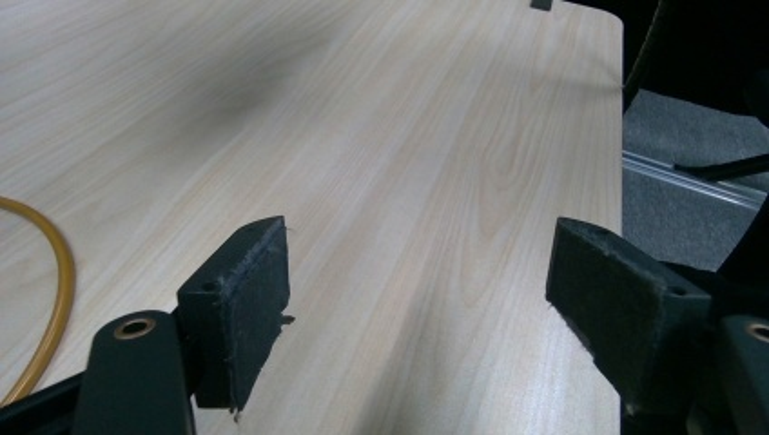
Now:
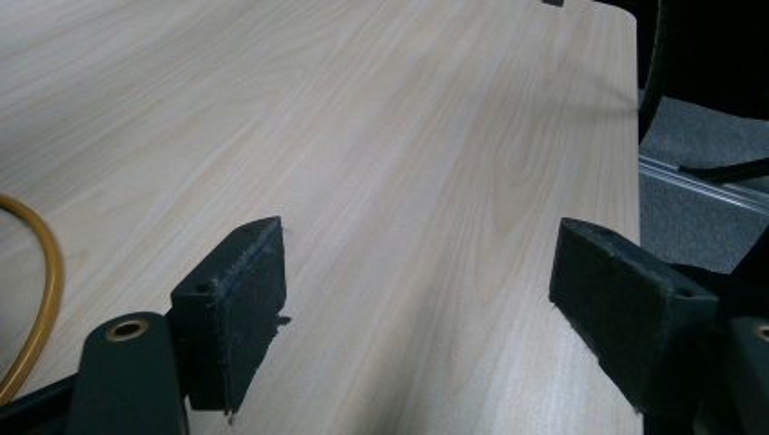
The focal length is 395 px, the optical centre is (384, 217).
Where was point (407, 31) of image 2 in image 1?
[396, 38]
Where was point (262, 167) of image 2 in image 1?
[254, 175]
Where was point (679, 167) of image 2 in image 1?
[673, 165]
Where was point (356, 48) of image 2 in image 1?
[346, 55]
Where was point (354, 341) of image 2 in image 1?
[343, 343]
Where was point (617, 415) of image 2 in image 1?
[595, 411]
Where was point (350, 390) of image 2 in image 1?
[339, 390]
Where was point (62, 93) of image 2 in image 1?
[59, 104]
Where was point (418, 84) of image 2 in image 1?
[407, 90]
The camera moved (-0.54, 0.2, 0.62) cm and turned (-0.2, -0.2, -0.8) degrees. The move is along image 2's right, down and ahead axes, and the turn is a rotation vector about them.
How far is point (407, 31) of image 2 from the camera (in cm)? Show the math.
Match in image 1: (396, 38)
Lens distortion: small
With the camera's turn undone = (396, 38) rotated by (0.2, 0.2, 0.8) degrees = (400, 37)
Shift in x = 400 − 407 = -7 px, too small to triangulate
Depth by eye ≈ 33.1 cm
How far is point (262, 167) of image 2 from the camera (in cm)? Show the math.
Match in image 1: (254, 175)
Lens distortion: small
With the camera's turn undone = (254, 175) rotated by (0.2, 0.2, 0.8) degrees = (256, 172)
Shift in x = 256 − 262 = -6 px, too small to triangulate
Depth by eye ≈ 21.5 cm
